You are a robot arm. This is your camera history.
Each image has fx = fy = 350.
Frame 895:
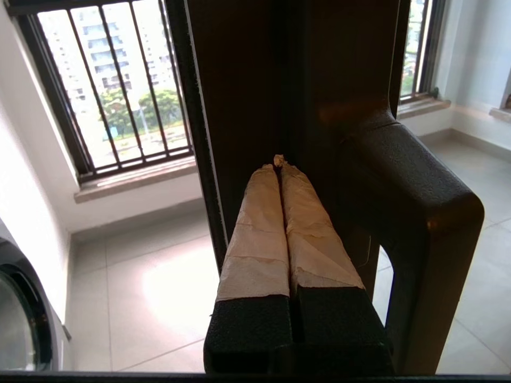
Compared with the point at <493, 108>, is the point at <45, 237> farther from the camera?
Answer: no
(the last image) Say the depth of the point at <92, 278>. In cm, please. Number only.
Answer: 154
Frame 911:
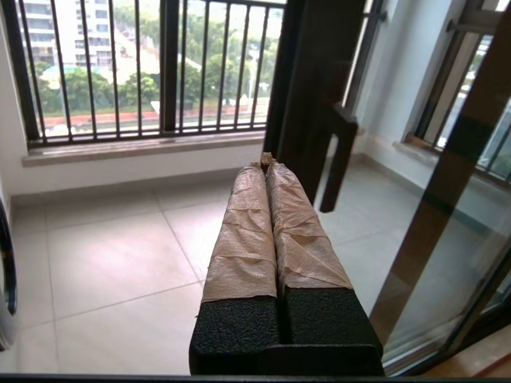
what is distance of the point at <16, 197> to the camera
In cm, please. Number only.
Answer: 174
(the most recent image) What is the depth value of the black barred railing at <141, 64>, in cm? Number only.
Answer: 189
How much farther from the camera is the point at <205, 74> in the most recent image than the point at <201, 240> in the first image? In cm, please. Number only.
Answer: 39
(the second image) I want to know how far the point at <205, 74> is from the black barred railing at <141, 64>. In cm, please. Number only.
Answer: 39
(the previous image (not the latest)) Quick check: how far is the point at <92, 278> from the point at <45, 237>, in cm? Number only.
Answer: 29
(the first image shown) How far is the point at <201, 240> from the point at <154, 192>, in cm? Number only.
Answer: 37
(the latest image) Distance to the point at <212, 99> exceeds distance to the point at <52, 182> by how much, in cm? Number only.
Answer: 40
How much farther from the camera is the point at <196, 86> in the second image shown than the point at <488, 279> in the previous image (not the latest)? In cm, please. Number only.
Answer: 75
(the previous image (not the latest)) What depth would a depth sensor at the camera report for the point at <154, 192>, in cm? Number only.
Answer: 180
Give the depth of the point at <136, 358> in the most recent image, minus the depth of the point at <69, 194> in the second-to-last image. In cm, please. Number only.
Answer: -43
